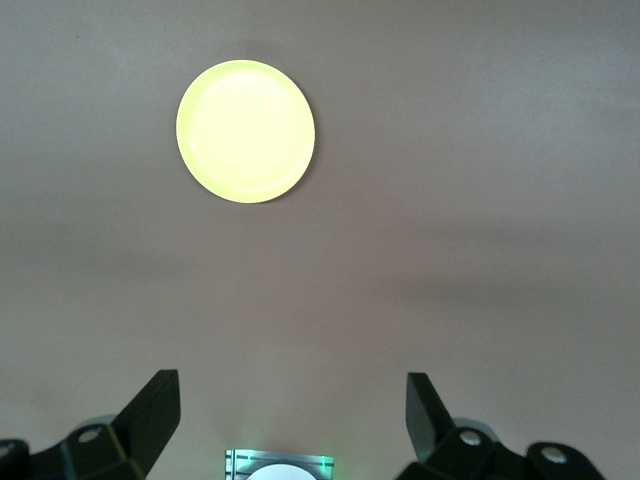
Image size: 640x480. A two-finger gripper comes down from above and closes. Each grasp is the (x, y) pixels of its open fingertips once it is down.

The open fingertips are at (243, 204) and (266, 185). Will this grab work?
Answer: No

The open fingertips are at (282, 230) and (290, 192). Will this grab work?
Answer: No

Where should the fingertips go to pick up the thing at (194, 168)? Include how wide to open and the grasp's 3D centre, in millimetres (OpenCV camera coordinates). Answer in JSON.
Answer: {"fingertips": [[253, 181], [256, 208]], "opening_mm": 38, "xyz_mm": [-96, -66, 551]}

